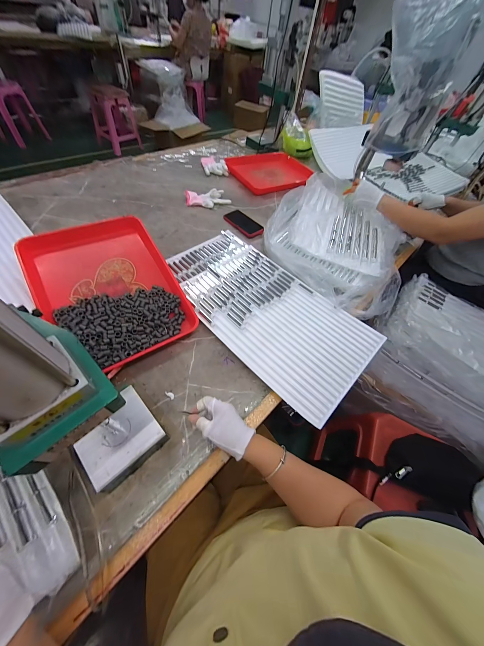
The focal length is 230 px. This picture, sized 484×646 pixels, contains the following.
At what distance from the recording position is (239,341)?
0.565 m

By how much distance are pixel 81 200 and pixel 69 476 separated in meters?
0.928

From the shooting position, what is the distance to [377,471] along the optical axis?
614 millimetres

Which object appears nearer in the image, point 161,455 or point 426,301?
point 161,455

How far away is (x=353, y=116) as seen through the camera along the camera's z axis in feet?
4.428

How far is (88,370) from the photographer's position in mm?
244

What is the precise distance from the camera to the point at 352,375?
0.535 meters

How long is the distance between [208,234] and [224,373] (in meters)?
0.551

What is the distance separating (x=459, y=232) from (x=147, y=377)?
1126 mm

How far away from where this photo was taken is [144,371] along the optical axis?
0.515m

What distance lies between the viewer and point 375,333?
60.6cm

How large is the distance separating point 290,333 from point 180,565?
50.6 centimetres

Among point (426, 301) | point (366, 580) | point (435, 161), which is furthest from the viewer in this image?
point (435, 161)

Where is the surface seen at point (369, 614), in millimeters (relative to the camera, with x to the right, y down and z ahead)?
(89, 204, 160)

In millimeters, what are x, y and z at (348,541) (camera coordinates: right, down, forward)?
(101, 206, 215)

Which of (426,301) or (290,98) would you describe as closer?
(426,301)

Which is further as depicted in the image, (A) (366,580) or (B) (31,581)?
(B) (31,581)

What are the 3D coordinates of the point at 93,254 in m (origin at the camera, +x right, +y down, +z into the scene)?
(-0.407, -0.188, 0.623)

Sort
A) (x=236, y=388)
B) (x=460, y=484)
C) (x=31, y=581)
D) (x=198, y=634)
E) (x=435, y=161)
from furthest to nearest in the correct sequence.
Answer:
(x=435, y=161) → (x=460, y=484) → (x=236, y=388) → (x=31, y=581) → (x=198, y=634)

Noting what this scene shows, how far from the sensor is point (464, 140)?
1499 mm

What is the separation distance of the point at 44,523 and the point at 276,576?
0.335m

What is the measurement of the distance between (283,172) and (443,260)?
0.812m

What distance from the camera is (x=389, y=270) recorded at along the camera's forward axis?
73.7 centimetres
